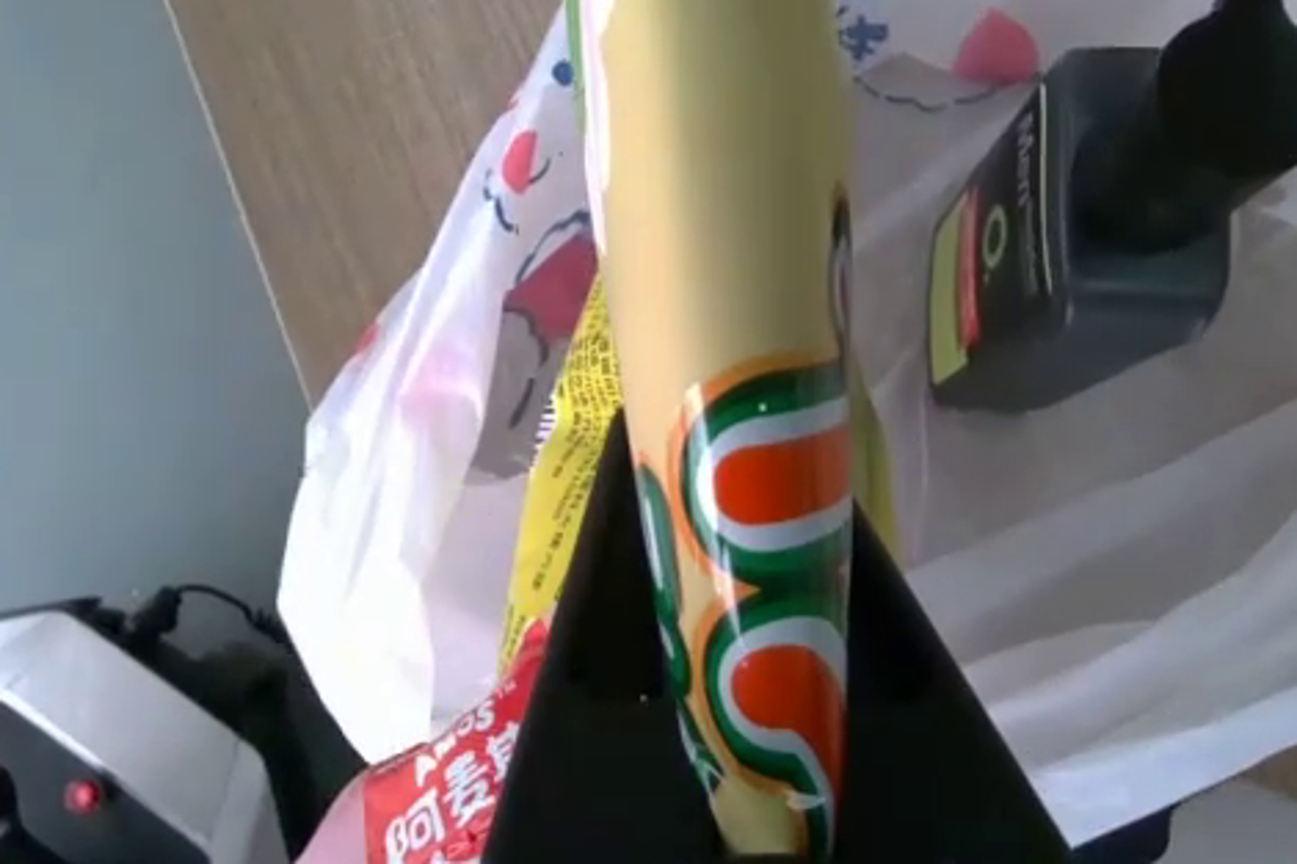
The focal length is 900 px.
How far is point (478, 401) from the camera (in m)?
0.19
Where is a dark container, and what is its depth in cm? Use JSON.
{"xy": [1072, 244], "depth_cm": 19.2}
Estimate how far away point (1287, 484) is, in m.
0.28
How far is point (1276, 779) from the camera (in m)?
0.26
